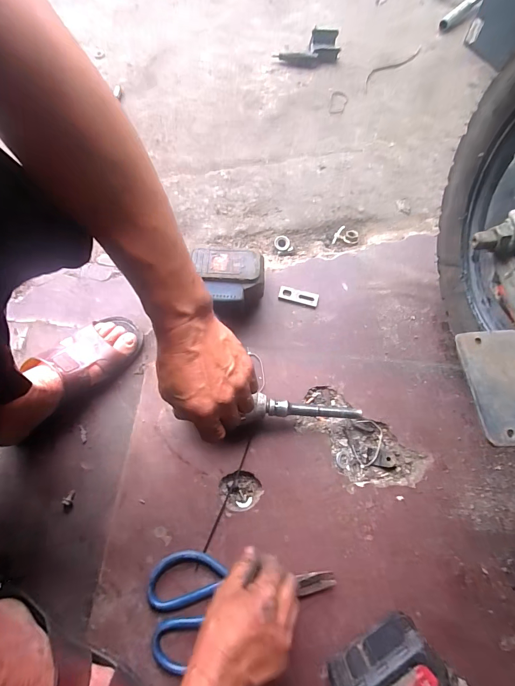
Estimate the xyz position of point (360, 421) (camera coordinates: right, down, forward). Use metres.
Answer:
(0.148, 0.114, 0.490)

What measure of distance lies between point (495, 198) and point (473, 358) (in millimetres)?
259

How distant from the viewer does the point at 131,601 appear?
0.42 metres

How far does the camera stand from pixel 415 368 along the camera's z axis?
0.50 meters

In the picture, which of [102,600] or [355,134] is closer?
[102,600]

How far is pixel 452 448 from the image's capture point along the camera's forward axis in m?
0.47

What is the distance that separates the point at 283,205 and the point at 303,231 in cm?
7.1

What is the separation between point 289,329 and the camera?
53.0 centimetres

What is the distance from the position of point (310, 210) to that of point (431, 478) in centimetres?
47.4

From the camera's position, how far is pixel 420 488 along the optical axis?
17.86 inches

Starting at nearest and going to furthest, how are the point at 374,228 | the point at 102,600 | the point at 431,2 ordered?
the point at 102,600 < the point at 374,228 < the point at 431,2

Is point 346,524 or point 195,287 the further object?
point 346,524

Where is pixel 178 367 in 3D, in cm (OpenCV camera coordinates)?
(-6.7, 2.1, 28.9)

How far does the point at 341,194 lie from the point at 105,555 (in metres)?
0.68

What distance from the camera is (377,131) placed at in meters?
0.73

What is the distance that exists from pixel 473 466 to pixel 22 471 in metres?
0.62

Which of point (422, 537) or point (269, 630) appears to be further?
point (422, 537)

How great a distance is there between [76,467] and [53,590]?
0.484 ft

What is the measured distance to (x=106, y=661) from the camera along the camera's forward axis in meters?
0.39

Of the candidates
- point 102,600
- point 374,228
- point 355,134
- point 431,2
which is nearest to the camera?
point 102,600

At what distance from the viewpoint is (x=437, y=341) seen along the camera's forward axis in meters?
0.52

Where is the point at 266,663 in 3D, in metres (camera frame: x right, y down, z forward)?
(0.009, 0.292, 0.309)

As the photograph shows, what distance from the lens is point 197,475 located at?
0.46 metres
